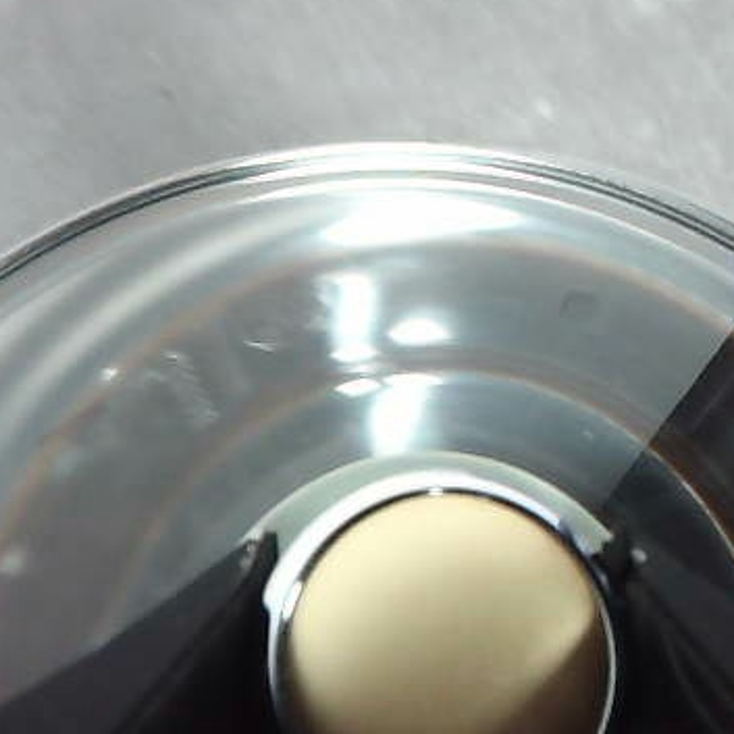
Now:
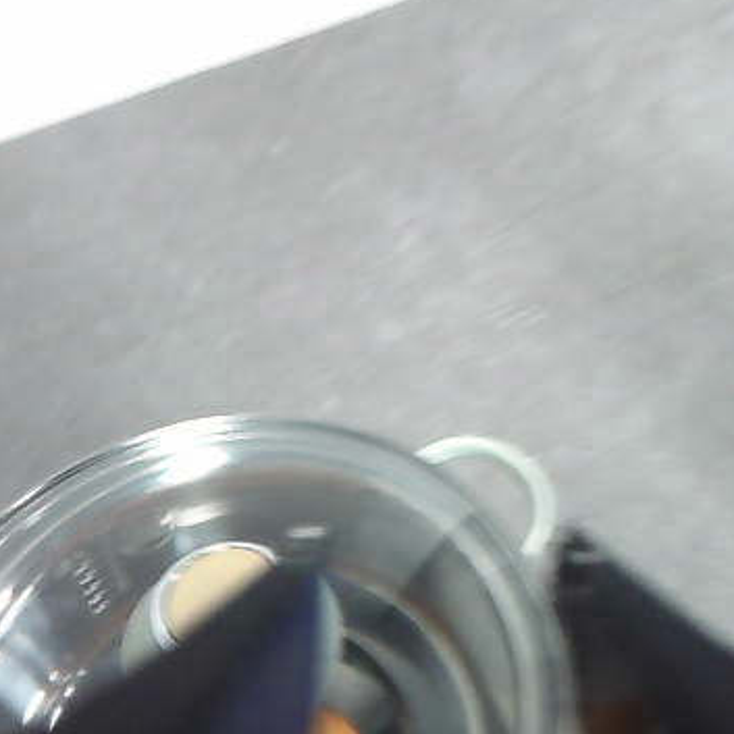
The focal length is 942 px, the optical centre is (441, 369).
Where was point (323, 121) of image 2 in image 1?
out of view
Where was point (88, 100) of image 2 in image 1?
out of view
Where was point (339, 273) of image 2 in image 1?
out of view
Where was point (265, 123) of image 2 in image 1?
out of view
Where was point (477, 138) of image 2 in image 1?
out of view
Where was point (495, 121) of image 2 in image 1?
out of view
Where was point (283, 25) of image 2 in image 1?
out of view
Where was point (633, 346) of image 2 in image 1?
out of view
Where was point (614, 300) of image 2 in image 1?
out of view
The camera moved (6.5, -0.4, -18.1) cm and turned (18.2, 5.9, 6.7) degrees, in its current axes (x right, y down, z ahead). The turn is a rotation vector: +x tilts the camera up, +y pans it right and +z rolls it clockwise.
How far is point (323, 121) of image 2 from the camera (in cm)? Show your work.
In image 1: out of view, so can't triangulate
Depth ≈ 76.4 cm
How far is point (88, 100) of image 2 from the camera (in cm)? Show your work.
In image 1: out of view, so can't triangulate
Depth ≈ 74.7 cm
